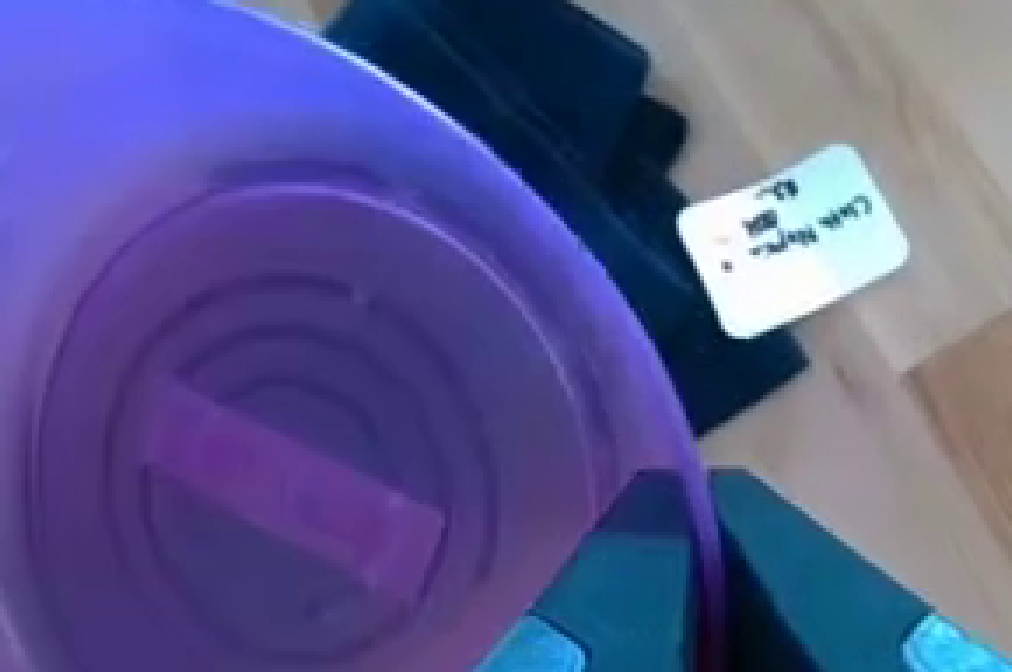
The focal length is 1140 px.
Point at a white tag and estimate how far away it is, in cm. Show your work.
Pixel: (793, 246)
Edges: (700, 285), (882, 194)
Span in pixels = √((882 - 700)² + (285 - 194)²) = 203 px
Actual span ≈ 5.0 cm
Depth = focal length × actual span / span in pixels = 1140 × 5.0 / 203 = 28.1 cm
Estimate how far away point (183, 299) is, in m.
0.128
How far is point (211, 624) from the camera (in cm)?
13.6
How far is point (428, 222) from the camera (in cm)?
11.9
